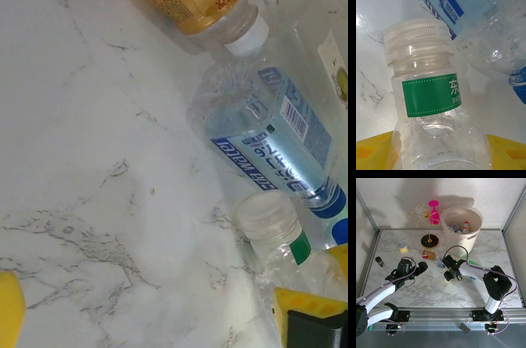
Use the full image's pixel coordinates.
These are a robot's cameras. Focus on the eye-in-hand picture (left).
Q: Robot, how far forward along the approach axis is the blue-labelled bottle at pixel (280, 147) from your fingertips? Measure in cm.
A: 14.4 centimetres
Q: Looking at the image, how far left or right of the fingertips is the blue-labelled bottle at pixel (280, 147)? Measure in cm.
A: right: 4.5 centimetres
